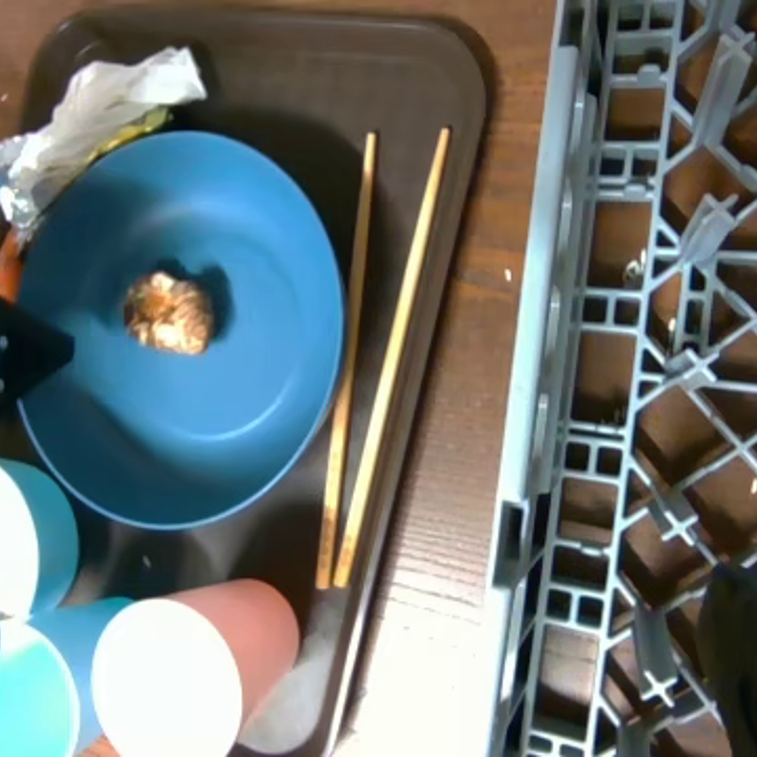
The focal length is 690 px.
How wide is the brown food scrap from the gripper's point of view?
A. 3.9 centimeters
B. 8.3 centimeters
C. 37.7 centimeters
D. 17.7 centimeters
A.
